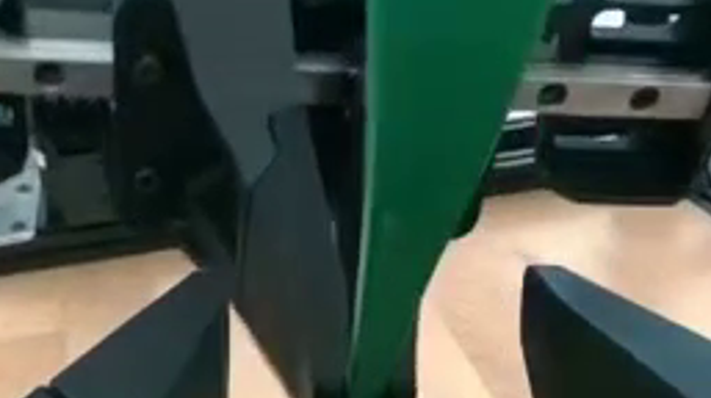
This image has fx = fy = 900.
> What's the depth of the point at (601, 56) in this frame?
7.6in
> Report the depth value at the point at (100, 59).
6.6in
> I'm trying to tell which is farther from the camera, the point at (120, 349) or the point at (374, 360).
The point at (374, 360)
